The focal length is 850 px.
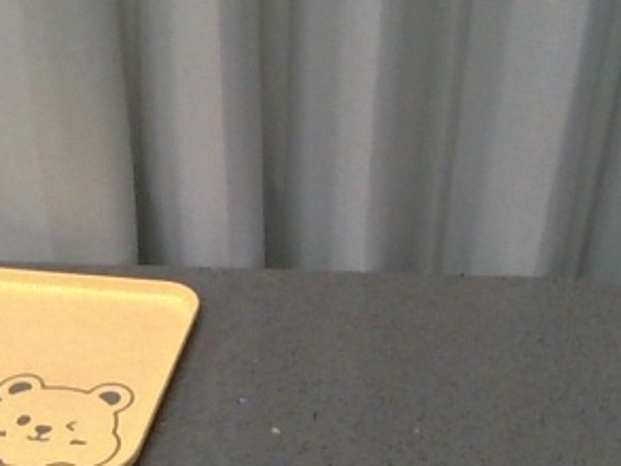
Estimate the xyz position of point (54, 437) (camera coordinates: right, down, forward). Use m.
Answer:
(-0.161, 0.129, 0.516)

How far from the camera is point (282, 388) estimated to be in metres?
0.58

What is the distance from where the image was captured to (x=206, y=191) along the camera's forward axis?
0.70m

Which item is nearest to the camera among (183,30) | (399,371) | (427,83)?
(399,371)

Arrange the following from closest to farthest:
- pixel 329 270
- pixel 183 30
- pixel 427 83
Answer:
pixel 183 30
pixel 427 83
pixel 329 270

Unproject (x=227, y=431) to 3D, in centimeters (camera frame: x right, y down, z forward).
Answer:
(-5.3, 12.7, 53.3)

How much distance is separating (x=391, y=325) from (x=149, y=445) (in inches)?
8.87

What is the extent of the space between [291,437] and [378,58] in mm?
295

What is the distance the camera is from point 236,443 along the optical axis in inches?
20.57

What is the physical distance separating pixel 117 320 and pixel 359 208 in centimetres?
22.0

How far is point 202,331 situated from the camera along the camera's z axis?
0.64m

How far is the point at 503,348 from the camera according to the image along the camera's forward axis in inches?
24.89

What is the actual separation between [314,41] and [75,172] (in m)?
0.22

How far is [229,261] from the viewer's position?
28.88 inches

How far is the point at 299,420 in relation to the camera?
0.55 meters

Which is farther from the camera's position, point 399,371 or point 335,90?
point 335,90

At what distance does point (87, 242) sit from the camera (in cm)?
71.1

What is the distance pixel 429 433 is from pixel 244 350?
0.508ft

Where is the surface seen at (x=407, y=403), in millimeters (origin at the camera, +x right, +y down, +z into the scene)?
(65, 115, 565)

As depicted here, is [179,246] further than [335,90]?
Yes

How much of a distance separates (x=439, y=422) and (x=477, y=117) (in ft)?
0.89

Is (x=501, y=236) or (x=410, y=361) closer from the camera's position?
(x=410, y=361)

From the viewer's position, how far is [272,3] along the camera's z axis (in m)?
0.66
